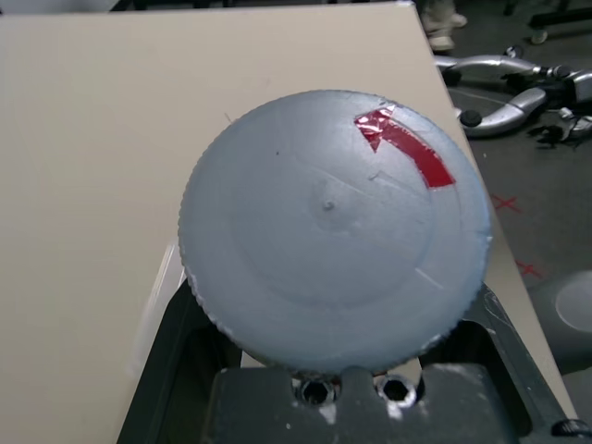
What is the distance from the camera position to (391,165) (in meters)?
0.073

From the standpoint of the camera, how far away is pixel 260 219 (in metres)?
0.069

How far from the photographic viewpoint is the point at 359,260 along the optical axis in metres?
0.065

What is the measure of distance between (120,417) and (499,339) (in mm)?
224

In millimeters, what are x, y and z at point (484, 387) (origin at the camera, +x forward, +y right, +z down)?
(61, 32, 28)

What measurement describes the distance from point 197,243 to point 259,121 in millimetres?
30

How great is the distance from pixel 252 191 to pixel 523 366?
61 mm

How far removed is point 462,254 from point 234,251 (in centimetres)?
4.2

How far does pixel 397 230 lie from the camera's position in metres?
0.067

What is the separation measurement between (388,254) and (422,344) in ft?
0.053

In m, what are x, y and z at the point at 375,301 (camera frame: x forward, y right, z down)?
(0.064, 0.013, 0.014)

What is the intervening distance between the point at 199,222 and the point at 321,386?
37 millimetres

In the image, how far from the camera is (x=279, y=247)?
67 mm

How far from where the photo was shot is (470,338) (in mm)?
81

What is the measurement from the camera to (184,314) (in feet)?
0.271

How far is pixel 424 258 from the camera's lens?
0.066 m

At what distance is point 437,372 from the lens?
0.063 meters

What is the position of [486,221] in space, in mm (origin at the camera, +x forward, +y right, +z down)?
(70, 36, 0)
